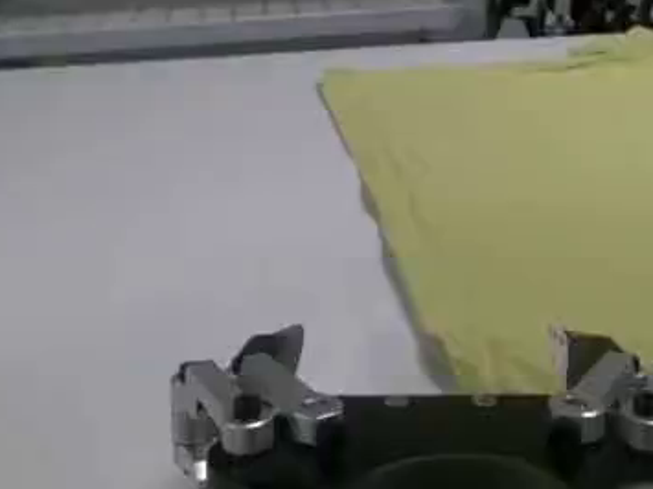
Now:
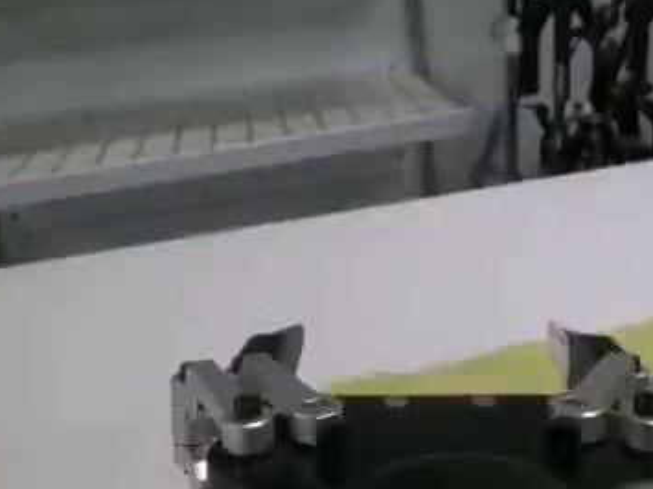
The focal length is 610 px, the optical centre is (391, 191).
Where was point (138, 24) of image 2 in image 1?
out of view
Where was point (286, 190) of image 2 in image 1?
hidden
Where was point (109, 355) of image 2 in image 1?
[161, 108]
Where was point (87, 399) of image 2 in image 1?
[149, 125]
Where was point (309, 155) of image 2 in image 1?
[315, 33]
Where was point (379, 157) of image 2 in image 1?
hidden
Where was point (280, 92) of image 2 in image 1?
out of view
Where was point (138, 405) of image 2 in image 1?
[182, 128]
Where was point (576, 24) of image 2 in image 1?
out of view
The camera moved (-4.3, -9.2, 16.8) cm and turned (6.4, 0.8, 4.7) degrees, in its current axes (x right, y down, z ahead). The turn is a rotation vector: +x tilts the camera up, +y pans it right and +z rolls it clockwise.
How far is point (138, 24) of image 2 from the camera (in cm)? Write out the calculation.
In image 1: out of view, so can't triangulate
Depth by eye ≈ 116.0 cm
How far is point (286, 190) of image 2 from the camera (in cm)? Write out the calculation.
In image 1: hidden, so can't triangulate
Depth by eye ≈ 131.3 cm
